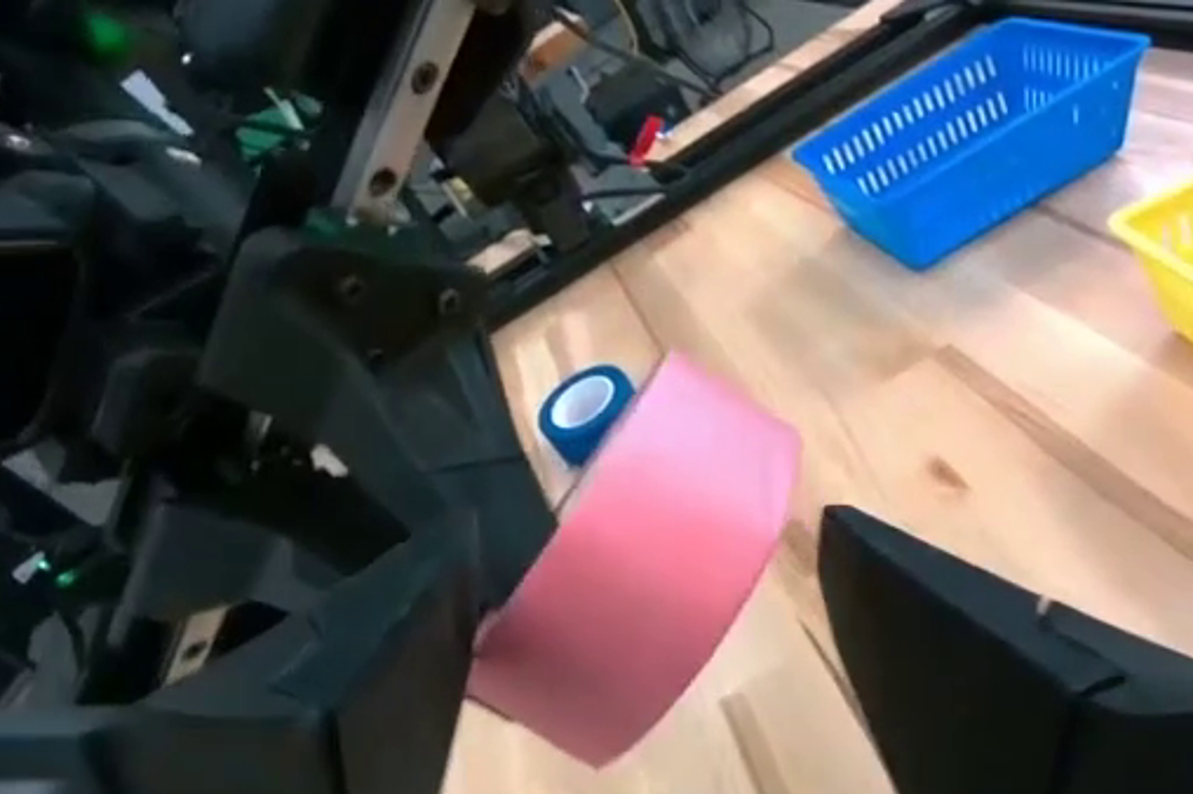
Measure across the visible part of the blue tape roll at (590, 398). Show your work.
True size ≈ 6.0 cm
Opposite edges: (552, 444), (624, 372)
Size in pixels = √((624 - 552)² + (444 - 372)²) = 102 px
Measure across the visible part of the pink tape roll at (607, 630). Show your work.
True size ≈ 2.4 cm
Opposite edges: (564, 519), (728, 624)
Size in pixels = √((728 - 564)² + (624 - 519)²) = 195 px
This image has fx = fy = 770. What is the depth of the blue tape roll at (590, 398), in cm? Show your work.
Distance = focal length · true size / size in pixels = 770 · 6.0 / 102 = 45.3 cm
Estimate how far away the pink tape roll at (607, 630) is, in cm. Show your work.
Distance = focal length · true size / size in pixels = 770 · 2.4 / 195 = 9.5 cm
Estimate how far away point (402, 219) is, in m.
0.151
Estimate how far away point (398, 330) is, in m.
0.131
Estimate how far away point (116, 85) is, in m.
0.144
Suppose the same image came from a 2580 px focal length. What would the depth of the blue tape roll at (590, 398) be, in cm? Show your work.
Distance = focal length · true size / size in pixels = 2580 · 6.0 / 102 = 151.8 cm
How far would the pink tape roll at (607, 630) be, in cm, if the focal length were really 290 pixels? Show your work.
Distance = focal length · true size / size in pixels = 290 · 2.4 / 195 = 3.6 cm
